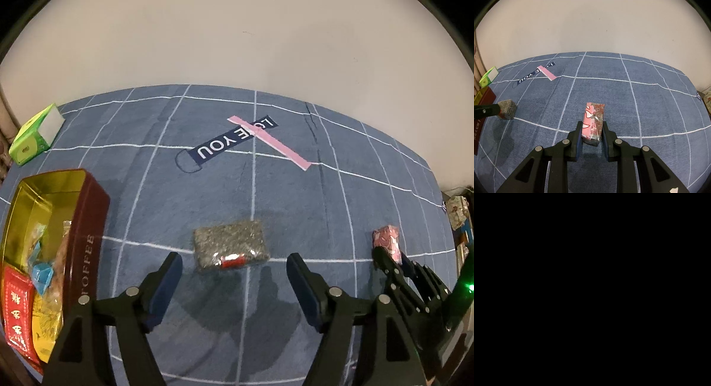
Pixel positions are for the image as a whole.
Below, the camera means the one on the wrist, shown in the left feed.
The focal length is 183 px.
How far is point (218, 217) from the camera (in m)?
0.18
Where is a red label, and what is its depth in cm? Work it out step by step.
Location: (233, 262)
Edge pixels: (220, 262), (245, 259)
Apparent size = sqrt((245 - 220)^2 + (262 - 259)^2) = 25 px
Actual size: about 2.0 cm
Distance from the camera = focal length * actual size / apparent size = 183 * 2.0 / 25 = 14.6 cm
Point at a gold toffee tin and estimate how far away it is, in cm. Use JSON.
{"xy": [89, 213], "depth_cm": 13.6}
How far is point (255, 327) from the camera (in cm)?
13.6
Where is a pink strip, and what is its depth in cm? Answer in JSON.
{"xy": [278, 144], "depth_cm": 23.6}
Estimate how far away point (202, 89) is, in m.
0.29
